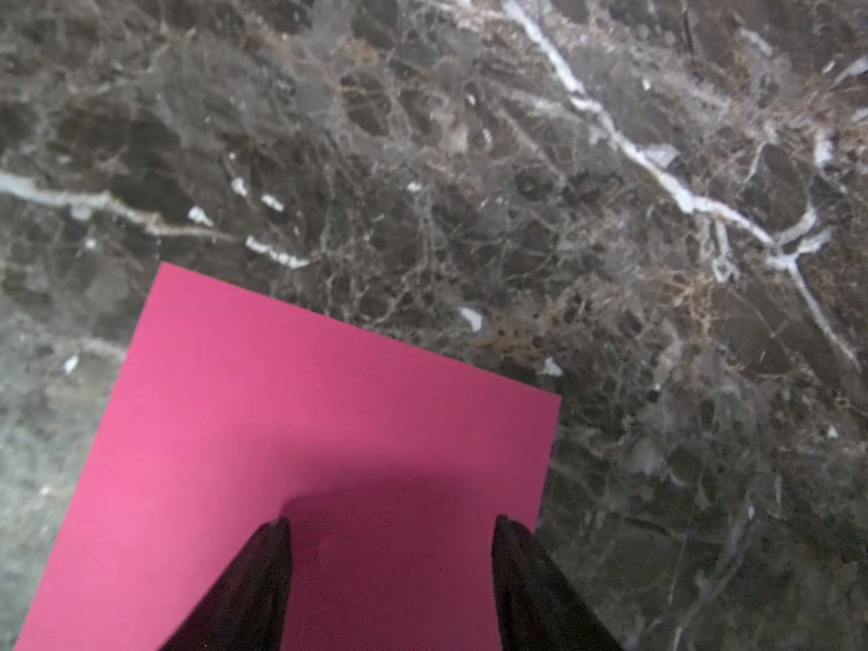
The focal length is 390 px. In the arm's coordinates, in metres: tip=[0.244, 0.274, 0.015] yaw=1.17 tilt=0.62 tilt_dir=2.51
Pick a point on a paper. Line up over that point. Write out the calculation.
Paper: at (272, 413)
Where the gripper would land: (384, 525)
Gap right in the picture ≈ -0.030 m
Gap up in the picture ≈ 0.027 m
Picture right, in the arm's axes = (cos(yaw), sin(yaw)) = (cos(1.17), sin(1.17)) = (0.390, 0.921)
Picture up, in the arm's axes = (-sin(yaw), cos(yaw)) = (-0.921, 0.390)
Move = gap right · picture right + gap up · picture up = -0.030 · (0.390, 0.921) + 0.027 · (-0.921, 0.390) = (-0.037, -0.017) m
Target = tip + move = (0.244, 0.274) + (-0.037, -0.017) = (0.207, 0.257) m
Length of the move = √((-0.037)² + (-0.017)²) = 0.041 m
Lined up already (within 0.02 m)? 0.041 ≥ 0.02, so no
